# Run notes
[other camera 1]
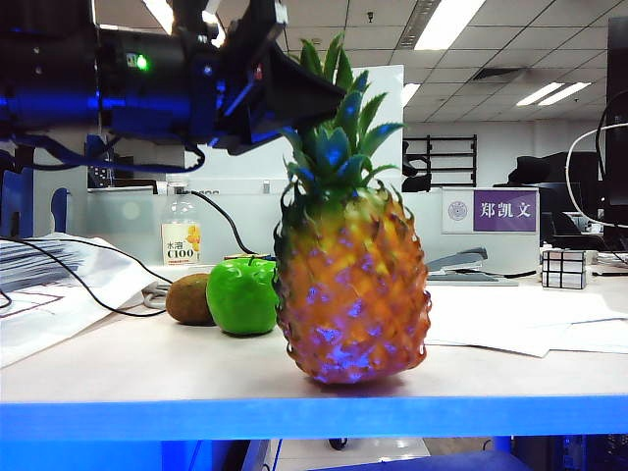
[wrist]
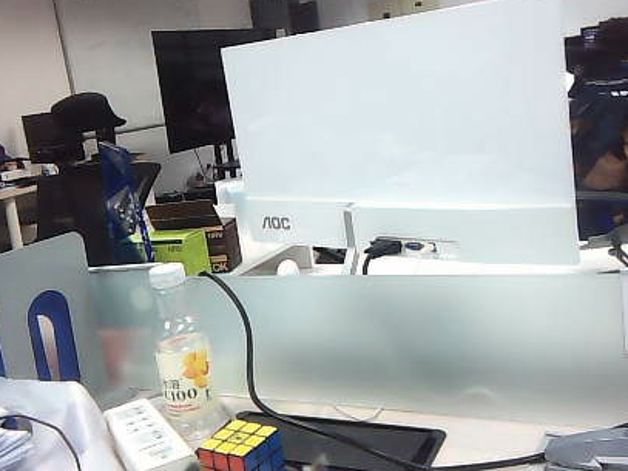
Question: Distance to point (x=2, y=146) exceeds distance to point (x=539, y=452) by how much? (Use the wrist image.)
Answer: 380.5 cm

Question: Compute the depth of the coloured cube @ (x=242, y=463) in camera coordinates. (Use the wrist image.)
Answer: 67.0 cm

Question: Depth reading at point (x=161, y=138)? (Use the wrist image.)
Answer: 558.5 cm

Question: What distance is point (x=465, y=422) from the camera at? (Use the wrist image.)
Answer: 79.1 cm

